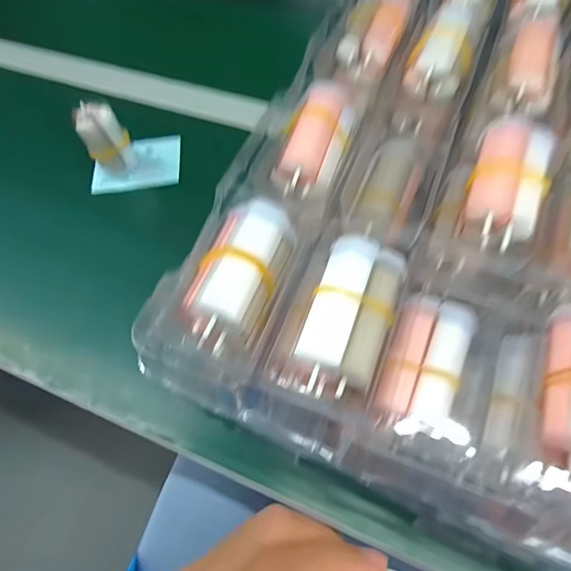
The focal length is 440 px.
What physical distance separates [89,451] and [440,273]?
1085 mm

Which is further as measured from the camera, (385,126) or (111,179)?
(111,179)

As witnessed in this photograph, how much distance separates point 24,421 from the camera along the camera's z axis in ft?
3.361

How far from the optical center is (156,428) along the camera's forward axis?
313 millimetres

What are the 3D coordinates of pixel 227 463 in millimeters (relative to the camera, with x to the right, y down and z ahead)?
(-43, 132, 336)

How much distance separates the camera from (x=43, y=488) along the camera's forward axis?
106.8cm

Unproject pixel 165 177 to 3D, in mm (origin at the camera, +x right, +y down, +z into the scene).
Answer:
(-115, -104, 422)

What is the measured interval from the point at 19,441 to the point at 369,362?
1.110m

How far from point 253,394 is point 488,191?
152 millimetres

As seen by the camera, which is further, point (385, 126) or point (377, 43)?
point (385, 126)

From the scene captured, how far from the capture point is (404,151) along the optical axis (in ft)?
0.901

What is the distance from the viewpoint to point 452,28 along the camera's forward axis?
0.274m

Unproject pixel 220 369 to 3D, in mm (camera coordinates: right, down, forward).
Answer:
(-31, 39, 211)

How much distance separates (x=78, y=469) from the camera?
108.9cm

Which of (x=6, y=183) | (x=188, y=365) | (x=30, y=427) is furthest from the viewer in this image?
(x=30, y=427)

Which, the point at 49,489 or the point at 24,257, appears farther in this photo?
the point at 49,489

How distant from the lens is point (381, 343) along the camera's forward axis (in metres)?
0.194

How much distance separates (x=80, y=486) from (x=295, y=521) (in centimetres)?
112.4

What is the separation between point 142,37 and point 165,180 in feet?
4.232

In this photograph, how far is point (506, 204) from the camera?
0.690 ft

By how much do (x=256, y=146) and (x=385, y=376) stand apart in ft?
0.467

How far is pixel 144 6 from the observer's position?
1.362 m

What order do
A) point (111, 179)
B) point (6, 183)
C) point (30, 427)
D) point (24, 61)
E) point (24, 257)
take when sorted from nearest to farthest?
point (111, 179) < point (24, 61) < point (6, 183) < point (24, 257) < point (30, 427)
